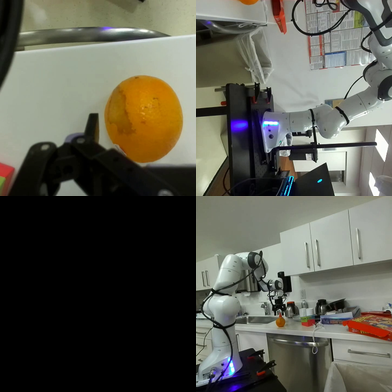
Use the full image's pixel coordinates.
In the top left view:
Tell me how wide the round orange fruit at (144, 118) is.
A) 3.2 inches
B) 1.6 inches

A

